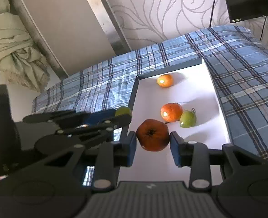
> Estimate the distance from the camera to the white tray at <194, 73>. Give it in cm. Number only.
36.9
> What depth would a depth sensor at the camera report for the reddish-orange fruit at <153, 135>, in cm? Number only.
13.6
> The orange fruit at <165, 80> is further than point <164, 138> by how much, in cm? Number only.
24.5
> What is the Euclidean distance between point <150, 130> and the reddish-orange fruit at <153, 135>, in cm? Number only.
0.5
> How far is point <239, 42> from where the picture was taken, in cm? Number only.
38.9
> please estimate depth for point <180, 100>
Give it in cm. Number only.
34.6
